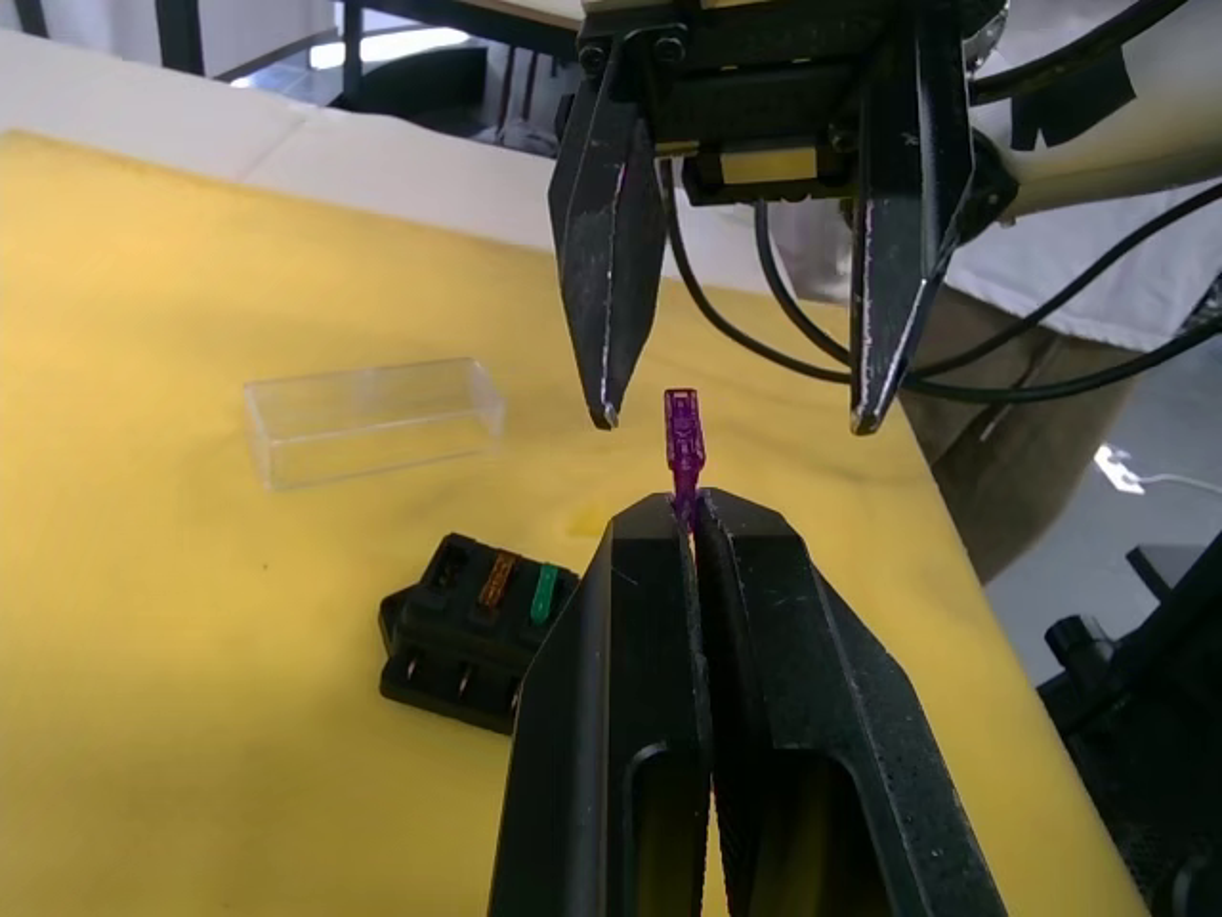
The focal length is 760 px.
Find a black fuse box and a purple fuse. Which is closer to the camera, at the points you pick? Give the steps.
Black fuse box: at (464, 631), depth: about 20.1 cm
Purple fuse: at (684, 440), depth: about 10.2 cm
Comparison: 10.2 < 20.1
Closer: purple fuse
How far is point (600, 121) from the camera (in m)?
0.132
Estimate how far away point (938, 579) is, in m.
0.310
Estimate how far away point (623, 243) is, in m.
0.122
